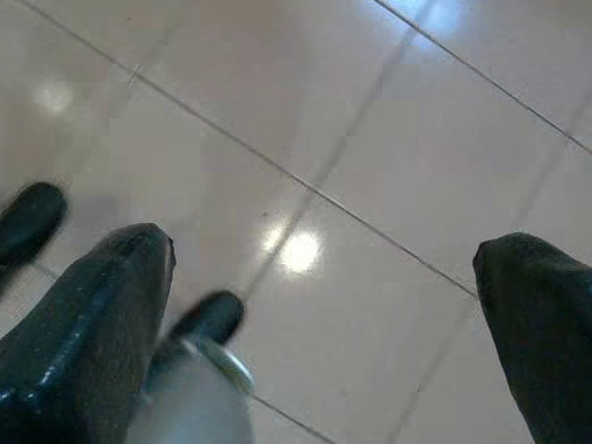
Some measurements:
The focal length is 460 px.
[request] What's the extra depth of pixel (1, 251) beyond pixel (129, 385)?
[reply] 0.487 m
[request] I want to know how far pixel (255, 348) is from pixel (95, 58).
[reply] 0.470 m
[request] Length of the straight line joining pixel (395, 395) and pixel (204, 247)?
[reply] 0.355 m
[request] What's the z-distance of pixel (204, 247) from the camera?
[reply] 0.652 m
